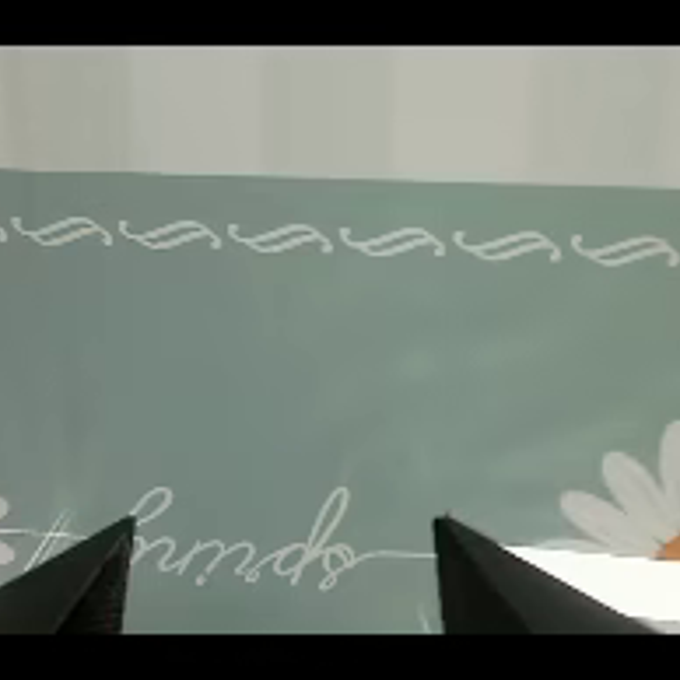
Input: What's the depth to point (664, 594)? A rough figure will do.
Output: 31 centimeters
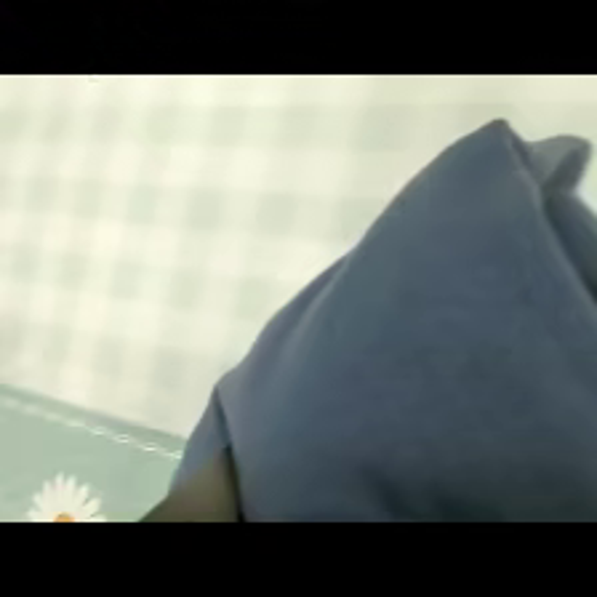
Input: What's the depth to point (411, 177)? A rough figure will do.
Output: 51 centimeters
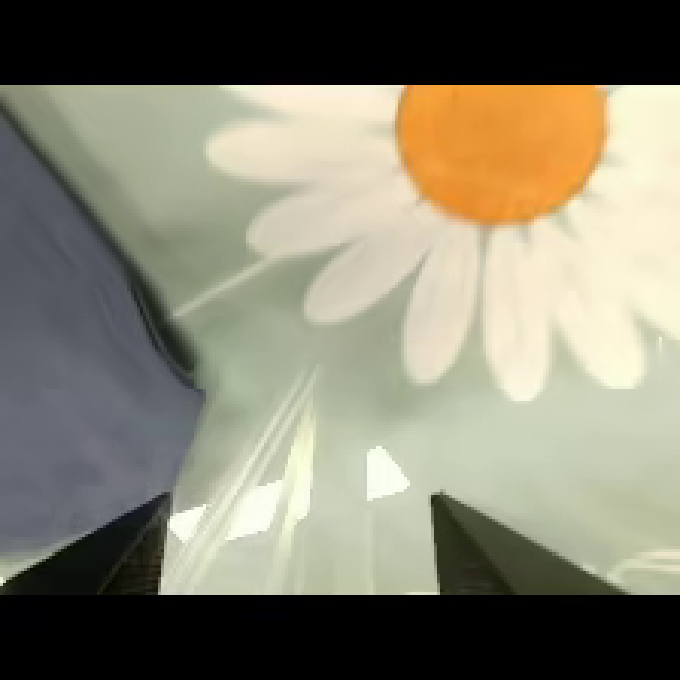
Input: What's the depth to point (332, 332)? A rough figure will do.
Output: 19 centimeters
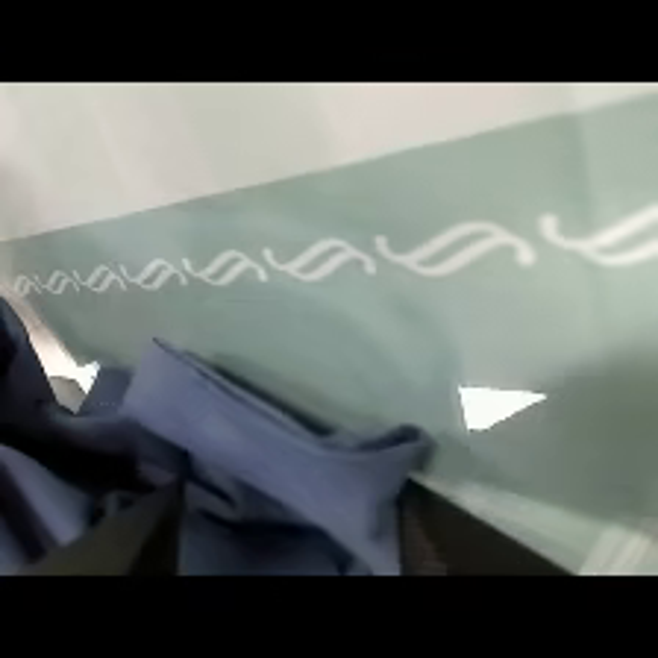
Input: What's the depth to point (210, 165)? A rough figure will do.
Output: 19 centimeters
